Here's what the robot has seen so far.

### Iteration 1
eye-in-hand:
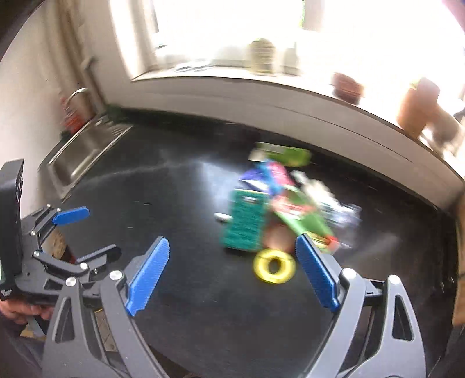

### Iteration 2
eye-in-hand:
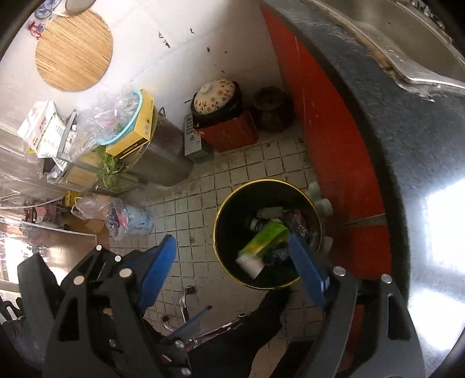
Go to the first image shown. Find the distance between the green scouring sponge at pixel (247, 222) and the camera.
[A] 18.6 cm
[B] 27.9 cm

B

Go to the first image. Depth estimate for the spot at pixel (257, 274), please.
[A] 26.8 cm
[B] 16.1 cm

A

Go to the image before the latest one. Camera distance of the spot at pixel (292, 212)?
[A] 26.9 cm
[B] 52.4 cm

A

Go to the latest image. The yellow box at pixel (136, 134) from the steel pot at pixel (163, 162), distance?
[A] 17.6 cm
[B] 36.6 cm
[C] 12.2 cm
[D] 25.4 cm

D

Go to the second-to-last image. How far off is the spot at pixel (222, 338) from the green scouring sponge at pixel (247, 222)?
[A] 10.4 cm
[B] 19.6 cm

B

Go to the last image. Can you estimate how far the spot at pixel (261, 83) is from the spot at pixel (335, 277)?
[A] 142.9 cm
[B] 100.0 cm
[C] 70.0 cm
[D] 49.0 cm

B

